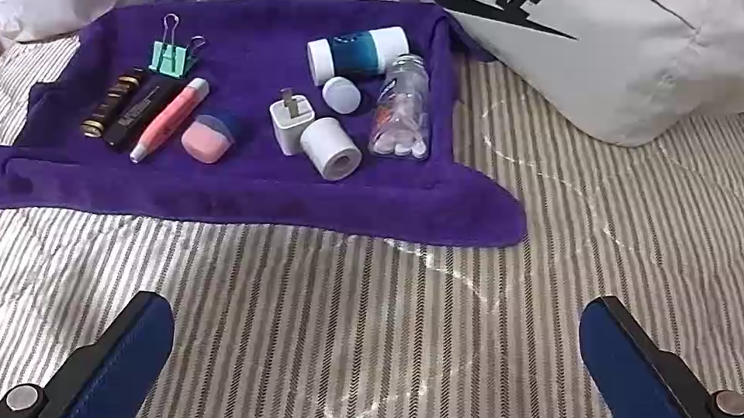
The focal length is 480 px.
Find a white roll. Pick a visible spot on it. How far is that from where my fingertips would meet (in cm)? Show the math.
Where the fingertips would meet: at (382, 291), depth ~ 12.9 cm
White roll: at (330, 152), depth ~ 29.6 cm
Forward = object depth - fingertip depth = 29.6 - 12.9 = 16.7 cm
Right of the fingertips ~ -3.0 cm
Down from the fingertips ~ -4.1 cm
Total distance = sqrt(forward**2 + right**2 + down**2) = sqrt(16.7**2 + (-3.0)**2 + (-4.1)**2) = 17.5 cm
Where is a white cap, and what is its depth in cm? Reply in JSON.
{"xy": [339, 92], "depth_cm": 34.1}
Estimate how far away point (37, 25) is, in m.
0.425
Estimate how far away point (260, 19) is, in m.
0.412
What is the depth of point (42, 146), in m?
0.316
